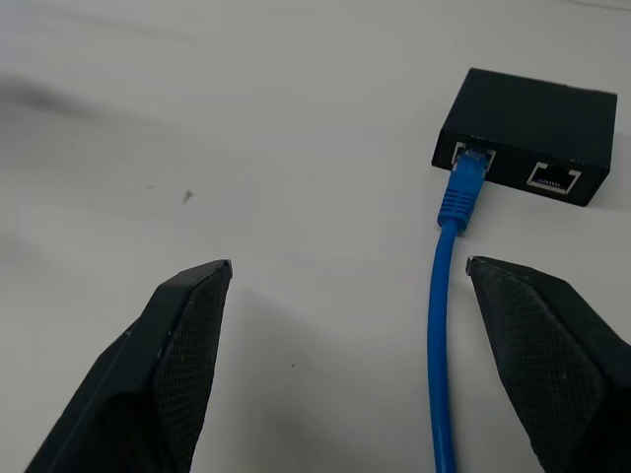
Of point (455, 421) and point (175, 185), the one farther from the camera is point (175, 185).
Of point (438, 239) and point (443, 293), the one farther from the camera is point (438, 239).
Of point (464, 88) and point (584, 179), the one farther from the camera is point (464, 88).
Point (560, 202) appears at a camera distance of 5.8 in.
The straight-line distance between point (455, 421) and point (560, 202) is 3.7 in.
